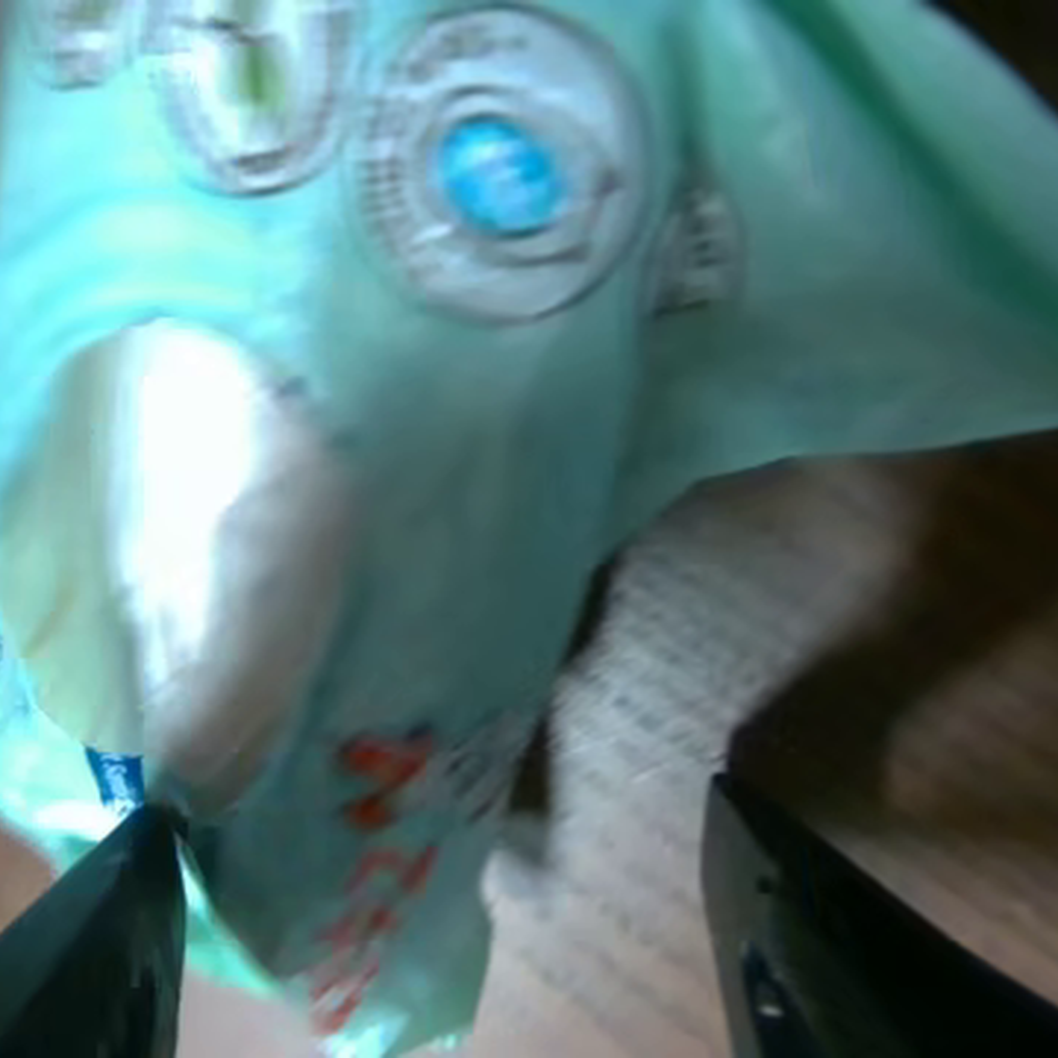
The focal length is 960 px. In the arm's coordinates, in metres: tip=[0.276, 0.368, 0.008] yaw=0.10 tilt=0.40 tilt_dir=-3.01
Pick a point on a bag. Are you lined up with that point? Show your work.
Bag: pixel (442, 268)
Going straight down, the gripper lands at: (478, 766)
Error right in the image: about 0.004 m
Error up in the image: about 0.060 m
Image right, in the arm's axes = (cos(yaw), sin(yaw)) = (cos(0.10), sin(0.10)) = (0.995, 0.100)
Image up, in the arm's axes = (-sin(yaw), cos(yaw)) = (-0.100, 0.995)
Move = error right * image right + error up * image up = 0.004 * (0.995, 0.100) + 0.060 * (-0.100, 0.995) = (-0.002, 0.060) m
Target = tip + move = (0.276, 0.368) + (-0.002, 0.060) = (0.274, 0.428) m
Length of the move = sqrt((-0.002)^2 + 0.060^2) = 0.060 m
Lined up (within 0.02 m)? 0.060 >= 0.02, so no
